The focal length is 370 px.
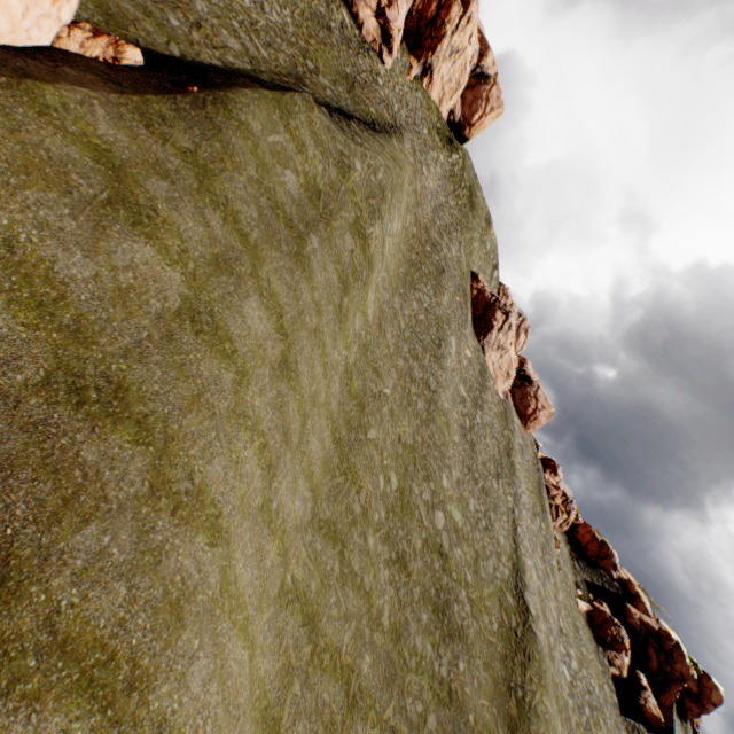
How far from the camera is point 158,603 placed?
7.41 metres

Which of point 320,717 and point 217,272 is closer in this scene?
point 217,272

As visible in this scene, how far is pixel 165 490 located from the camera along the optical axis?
8.25 metres

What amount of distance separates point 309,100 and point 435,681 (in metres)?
30.7

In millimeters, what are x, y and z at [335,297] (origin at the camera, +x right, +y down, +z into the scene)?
(-1583, -3483, 18422)

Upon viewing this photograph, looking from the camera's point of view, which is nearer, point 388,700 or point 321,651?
point 321,651

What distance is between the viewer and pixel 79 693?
6152mm

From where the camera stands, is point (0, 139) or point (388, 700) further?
point (388, 700)

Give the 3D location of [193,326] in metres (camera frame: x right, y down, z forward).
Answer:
(-4.80, -1.12, 10.13)

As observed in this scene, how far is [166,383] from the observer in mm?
9031

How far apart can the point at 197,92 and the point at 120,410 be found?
12240 millimetres

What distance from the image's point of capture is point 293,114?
17375mm

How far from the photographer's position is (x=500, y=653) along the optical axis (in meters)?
24.9

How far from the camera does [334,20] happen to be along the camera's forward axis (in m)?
35.8

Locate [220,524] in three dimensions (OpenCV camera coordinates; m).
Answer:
(-3.69, 3.98, 9.27)

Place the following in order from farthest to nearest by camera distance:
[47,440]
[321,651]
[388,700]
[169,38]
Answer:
[169,38] > [388,700] > [321,651] > [47,440]

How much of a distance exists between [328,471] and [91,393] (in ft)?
36.7

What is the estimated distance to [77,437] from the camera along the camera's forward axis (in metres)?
7.32

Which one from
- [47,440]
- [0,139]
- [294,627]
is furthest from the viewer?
[294,627]

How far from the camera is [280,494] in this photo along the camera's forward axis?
1271cm

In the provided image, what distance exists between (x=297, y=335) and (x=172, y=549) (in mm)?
8609

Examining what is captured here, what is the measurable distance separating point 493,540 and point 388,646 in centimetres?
1665

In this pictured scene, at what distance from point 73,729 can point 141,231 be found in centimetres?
1006
